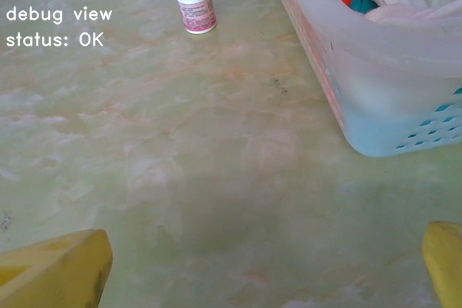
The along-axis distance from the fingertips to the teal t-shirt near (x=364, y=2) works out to 4.2 inches.
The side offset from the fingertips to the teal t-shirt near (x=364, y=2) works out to 2.1 inches right.
